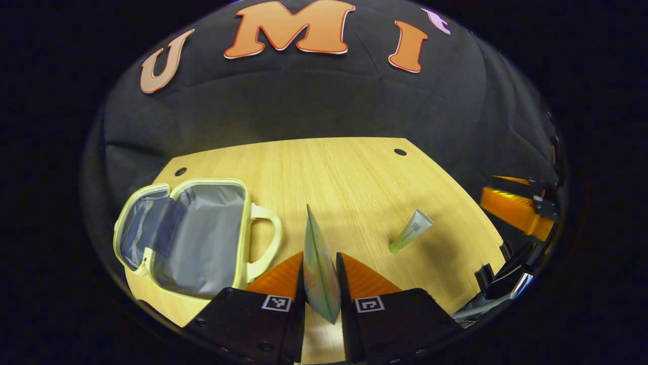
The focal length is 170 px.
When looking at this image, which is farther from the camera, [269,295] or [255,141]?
[255,141]

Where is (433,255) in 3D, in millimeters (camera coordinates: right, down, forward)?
(255, 184, 279)

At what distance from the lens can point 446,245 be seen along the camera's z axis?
29.6 centimetres

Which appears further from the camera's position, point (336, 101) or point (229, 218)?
point (336, 101)

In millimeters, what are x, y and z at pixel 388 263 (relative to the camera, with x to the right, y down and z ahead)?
(131, 178, 273)

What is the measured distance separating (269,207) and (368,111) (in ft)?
1.80

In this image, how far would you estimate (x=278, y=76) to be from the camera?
0.40 meters

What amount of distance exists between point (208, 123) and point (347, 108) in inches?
20.86

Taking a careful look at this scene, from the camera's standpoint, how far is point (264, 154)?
548mm

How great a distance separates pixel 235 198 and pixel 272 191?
0.336 feet

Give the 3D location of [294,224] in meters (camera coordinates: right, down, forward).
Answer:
(-0.061, 0.098, 0.341)

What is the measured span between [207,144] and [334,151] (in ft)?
1.71

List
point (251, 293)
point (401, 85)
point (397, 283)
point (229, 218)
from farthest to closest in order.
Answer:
point (401, 85)
point (229, 218)
point (397, 283)
point (251, 293)

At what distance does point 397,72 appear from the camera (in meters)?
0.43

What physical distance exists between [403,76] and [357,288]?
74.7 cm

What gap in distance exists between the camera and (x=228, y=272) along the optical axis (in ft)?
0.75

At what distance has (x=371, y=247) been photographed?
0.30 metres

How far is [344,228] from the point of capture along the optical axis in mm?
340

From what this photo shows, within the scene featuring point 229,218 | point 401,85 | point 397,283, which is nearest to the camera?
point 397,283

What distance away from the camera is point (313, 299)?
72 millimetres

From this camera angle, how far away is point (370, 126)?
2.160 feet

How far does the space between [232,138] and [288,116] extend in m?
0.24

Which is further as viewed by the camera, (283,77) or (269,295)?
(283,77)
